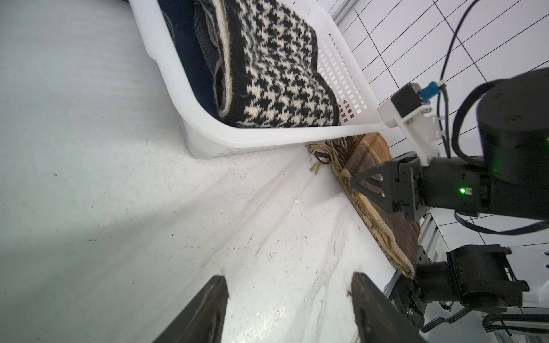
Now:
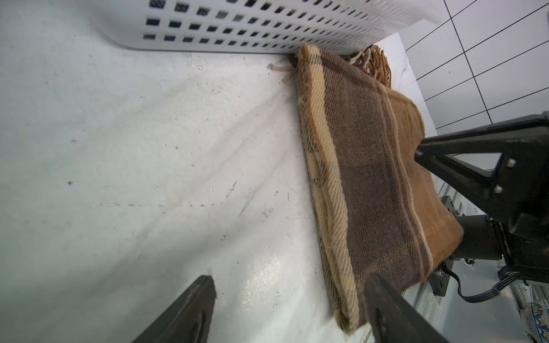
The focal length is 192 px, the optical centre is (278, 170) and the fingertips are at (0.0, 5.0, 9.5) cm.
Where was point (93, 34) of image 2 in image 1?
[185, 153]
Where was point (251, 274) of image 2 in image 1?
[261, 296]
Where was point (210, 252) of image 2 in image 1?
[238, 279]
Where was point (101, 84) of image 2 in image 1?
[187, 180]
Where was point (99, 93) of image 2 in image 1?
[186, 184]
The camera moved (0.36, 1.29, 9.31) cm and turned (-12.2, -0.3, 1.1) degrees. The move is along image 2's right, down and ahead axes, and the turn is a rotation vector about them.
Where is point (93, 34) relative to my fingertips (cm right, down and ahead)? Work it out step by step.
In image 1: (185, 153)
Lens distortion: small
With the camera's turn undone = (185, 153) rotated by (12.2, 0.3, -1.1) degrees = (182, 112)
Parallax in x = 182 − 93 = 89 px
Pixels from centre = 182 − 278 = -96 px
Depth = (focal length × move right − pixels from centre × move ahead) / parallax = (192 × 0.36 − (-96) × 9.31) / 89 = (69.12 − (-893.76)) / 89 = 962.88 / 89 = 10.8 cm
Right of the camera ≈ -10.4 cm
Down from the camera ≈ -7.2 cm
From the fingertips = (right, down, depth) − fingertips = (-10.4, -7.2, 10.8) − (0.0, 5.0, 9.5) = (-10.4, -12.2, 1.3) cm
Between the fingers? no
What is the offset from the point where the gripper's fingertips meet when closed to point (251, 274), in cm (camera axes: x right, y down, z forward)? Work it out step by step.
In image 1: (261, 296)
Lens distortion: small, but non-square pixels can throw off triangulation
Depth ≈ 13.1 cm
Right of the camera ≈ -1.9 cm
Down from the camera ≈ 6.6 cm
From the fingertips = (right, down, depth) − fingertips = (-1.9, 6.6, 13.1) − (0.0, 5.0, 9.5) = (-1.9, 1.6, 3.6) cm
Between the fingers? no
